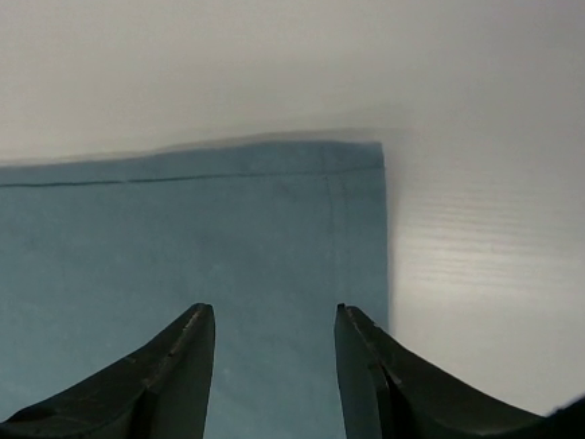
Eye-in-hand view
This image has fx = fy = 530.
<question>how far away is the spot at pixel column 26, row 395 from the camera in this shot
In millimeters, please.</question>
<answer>240 millimeters or so.</answer>
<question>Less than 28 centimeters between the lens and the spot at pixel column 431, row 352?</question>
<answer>yes</answer>
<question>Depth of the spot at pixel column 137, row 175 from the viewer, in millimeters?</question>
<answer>That's 228 millimeters.</answer>
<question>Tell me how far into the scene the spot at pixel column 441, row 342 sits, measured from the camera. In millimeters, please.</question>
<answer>217 millimeters or so.</answer>
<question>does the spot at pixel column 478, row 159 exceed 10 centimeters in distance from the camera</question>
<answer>yes</answer>
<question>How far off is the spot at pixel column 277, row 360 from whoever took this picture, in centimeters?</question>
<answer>The depth is 22.5 centimeters.</answer>
